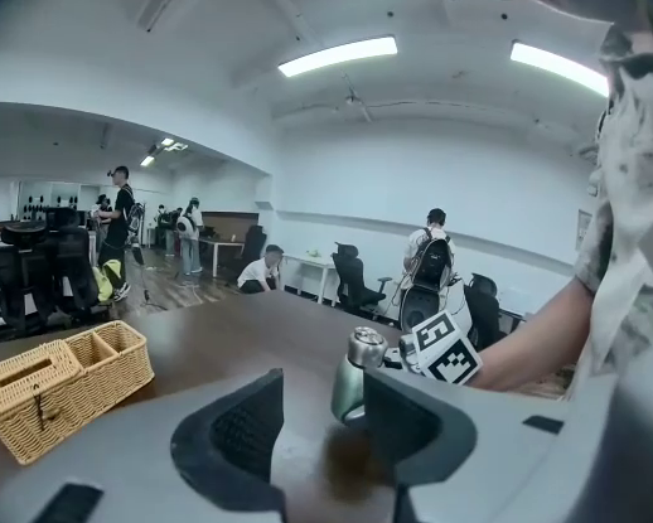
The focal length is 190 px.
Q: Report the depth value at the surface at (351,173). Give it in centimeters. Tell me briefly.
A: The camera sees the surface at (351,173) at a depth of 283.0 cm.
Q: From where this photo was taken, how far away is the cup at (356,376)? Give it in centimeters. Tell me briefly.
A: The cup at (356,376) sits 21.5 cm from the camera.
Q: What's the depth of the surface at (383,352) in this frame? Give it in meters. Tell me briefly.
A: From where the picture was taken, the surface at (383,352) is about 0.220 m away.
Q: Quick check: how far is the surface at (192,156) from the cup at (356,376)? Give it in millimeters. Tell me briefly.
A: The estimated distance from the cup at (356,376) to the surface at (192,156) is 6852 mm.
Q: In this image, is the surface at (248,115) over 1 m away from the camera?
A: Yes
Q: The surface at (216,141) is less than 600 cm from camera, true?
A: Yes
